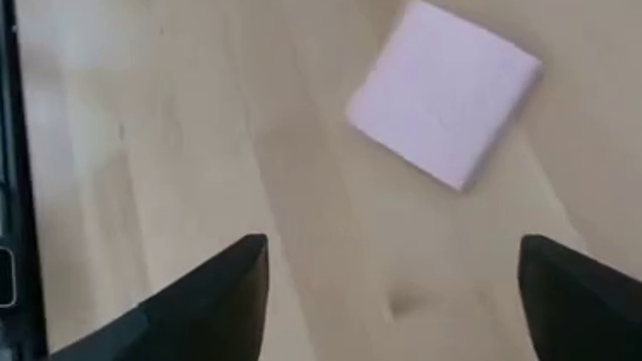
Query: I need the actual distance from point (42,64) to point (512,236), not the on-screen one. Give it in metres.
Result: Roughly 0.393m.
Query: I need the actual distance from point (360,227) to point (300,258), not the on-screen one. Give it in metres.
Result: Roughly 0.038m.
Query: I need the actual distance from point (198,50) to point (262,114), not the on-screen one. Give it in metres.
Result: Roughly 0.078m.
Query: What's the depth of point (360,227) in this frame? Give it in metres.
Result: Maybe 0.288m.
Query: farther from camera: point (42,64) or point (582,189)?
Result: Point (42,64), I'd say.
